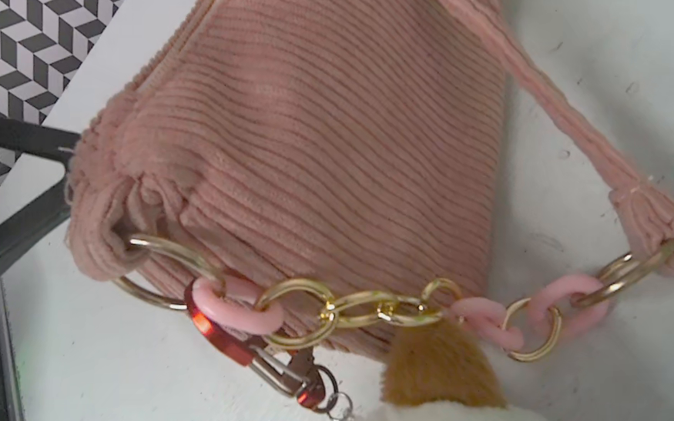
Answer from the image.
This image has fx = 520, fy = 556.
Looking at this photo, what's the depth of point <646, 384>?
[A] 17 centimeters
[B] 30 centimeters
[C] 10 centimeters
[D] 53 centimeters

A

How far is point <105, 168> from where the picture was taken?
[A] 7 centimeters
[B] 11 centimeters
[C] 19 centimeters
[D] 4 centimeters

B

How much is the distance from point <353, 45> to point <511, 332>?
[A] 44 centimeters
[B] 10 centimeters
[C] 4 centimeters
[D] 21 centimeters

B

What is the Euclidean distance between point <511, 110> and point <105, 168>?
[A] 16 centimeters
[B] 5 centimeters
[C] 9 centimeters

A

